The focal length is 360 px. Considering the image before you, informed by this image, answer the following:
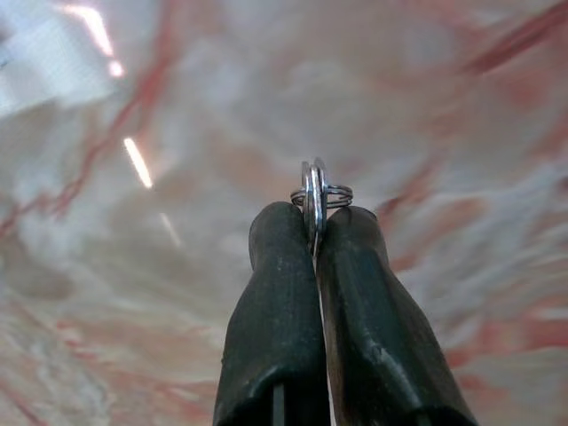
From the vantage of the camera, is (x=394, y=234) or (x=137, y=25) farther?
(x=394, y=234)

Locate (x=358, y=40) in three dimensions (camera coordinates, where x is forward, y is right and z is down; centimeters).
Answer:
(17.9, 3.5, -8.8)

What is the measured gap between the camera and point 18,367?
1.287 feet

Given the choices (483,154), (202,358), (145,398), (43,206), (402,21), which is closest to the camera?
(402,21)

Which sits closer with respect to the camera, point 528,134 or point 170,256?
point 528,134

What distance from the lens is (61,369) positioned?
379mm

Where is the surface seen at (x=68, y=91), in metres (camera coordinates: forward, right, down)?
(0.219, -0.137, -0.076)

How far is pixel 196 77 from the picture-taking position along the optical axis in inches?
7.93

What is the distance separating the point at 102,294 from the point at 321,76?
0.257 metres

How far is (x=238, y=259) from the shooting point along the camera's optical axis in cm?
26.1

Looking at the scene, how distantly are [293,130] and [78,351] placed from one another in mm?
321

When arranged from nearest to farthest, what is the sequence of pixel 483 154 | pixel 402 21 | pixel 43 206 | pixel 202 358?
pixel 402 21
pixel 483 154
pixel 43 206
pixel 202 358

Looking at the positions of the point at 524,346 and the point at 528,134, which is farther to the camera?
the point at 524,346

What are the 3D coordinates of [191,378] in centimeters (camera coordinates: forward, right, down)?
(34.6, -9.5, 16.0)

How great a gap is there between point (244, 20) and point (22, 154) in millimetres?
186

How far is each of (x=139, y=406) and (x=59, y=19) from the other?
1.232ft

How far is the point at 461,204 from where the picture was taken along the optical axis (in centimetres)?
21.3

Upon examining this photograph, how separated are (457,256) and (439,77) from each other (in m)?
0.114

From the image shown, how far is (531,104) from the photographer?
181 millimetres

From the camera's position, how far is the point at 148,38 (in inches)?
7.68

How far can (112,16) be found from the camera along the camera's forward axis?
0.632 ft

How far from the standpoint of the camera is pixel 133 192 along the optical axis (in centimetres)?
24.7

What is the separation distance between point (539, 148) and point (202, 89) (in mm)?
188
